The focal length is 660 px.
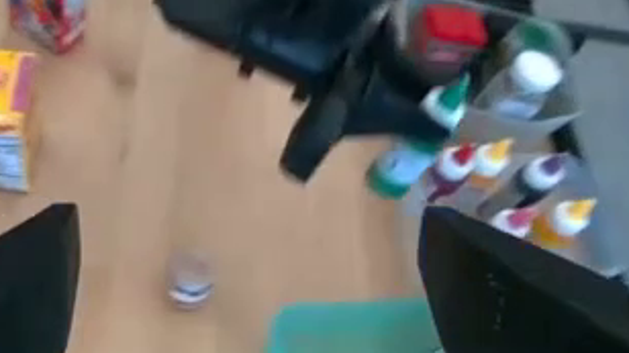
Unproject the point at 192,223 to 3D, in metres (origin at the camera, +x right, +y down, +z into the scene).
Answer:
(-0.115, 0.044, 0.620)

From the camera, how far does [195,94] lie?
27.38 inches

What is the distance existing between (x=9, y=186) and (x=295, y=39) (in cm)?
31.5

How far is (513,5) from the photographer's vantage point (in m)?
0.900

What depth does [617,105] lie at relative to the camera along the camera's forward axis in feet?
7.240

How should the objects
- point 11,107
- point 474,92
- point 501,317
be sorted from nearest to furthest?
point 501,317, point 11,107, point 474,92

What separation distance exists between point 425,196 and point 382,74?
0.226 meters

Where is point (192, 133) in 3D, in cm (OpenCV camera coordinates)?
(-12.5, -4.4, 67.1)

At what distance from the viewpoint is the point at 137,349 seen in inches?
21.50

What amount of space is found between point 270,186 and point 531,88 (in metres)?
0.277

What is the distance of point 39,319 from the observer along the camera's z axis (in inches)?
3.25

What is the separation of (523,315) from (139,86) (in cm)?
63.7

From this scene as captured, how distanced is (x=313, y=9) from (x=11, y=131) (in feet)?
0.850

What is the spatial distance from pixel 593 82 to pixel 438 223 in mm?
2299

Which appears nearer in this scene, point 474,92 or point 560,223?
point 560,223

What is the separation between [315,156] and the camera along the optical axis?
0.401 meters

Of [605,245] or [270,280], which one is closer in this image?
[270,280]

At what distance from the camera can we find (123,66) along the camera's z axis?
68.5 centimetres

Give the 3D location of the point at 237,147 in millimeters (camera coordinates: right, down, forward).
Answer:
(-80, -29, 679)

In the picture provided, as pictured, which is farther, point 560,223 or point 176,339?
point 560,223

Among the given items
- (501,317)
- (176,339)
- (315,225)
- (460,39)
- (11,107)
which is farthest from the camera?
(460,39)

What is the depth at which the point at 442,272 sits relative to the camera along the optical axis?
10.6cm

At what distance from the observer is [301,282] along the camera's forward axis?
0.625m
